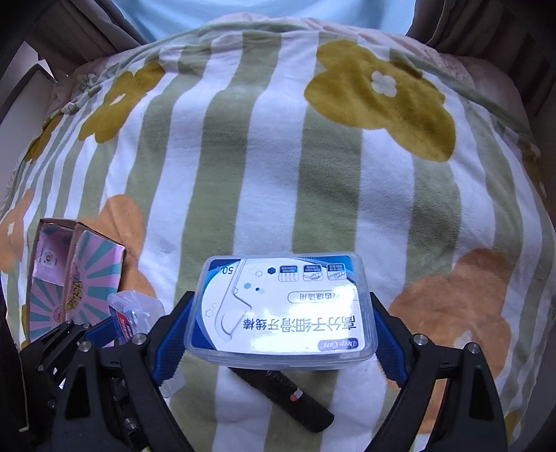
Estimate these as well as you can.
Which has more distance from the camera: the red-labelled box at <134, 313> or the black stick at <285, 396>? The black stick
